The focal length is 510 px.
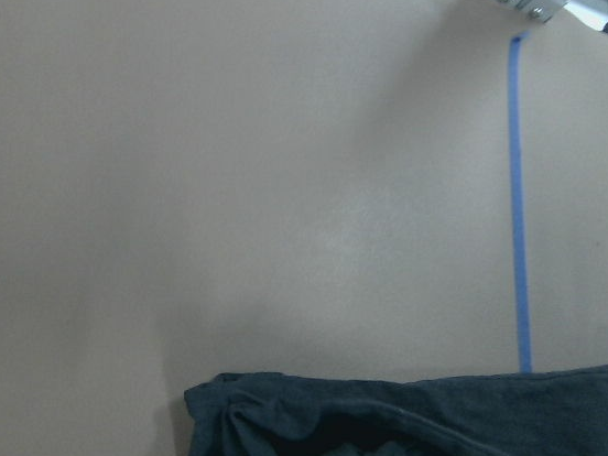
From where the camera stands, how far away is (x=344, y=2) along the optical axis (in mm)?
360

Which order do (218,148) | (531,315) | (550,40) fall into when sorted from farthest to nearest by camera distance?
(550,40)
(531,315)
(218,148)

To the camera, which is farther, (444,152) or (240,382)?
(444,152)

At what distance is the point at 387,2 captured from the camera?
0.376 metres

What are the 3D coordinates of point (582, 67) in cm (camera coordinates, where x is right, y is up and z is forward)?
(23.5, 13.6, 43.8)

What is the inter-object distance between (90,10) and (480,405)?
1.029ft

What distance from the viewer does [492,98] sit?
1.262 feet

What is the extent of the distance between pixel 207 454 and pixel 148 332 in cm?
6.2

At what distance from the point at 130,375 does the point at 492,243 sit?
9.31 inches

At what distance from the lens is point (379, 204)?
316 mm

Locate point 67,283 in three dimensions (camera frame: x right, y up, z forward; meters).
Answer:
(-0.110, -0.026, 0.236)

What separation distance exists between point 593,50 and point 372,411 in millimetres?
381

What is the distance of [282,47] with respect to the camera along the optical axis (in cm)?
32.7

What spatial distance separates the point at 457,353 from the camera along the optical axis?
30.4 cm

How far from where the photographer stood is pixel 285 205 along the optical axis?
292mm

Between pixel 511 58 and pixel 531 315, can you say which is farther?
pixel 511 58

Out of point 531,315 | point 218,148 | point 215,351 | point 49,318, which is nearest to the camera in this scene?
point 49,318

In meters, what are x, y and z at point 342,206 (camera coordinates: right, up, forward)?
(0.023, 0.013, 0.306)

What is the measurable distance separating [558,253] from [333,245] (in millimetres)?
171

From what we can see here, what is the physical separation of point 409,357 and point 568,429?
109 mm

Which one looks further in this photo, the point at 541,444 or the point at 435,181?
the point at 435,181

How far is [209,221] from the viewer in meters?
0.272

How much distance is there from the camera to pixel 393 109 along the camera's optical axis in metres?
0.345
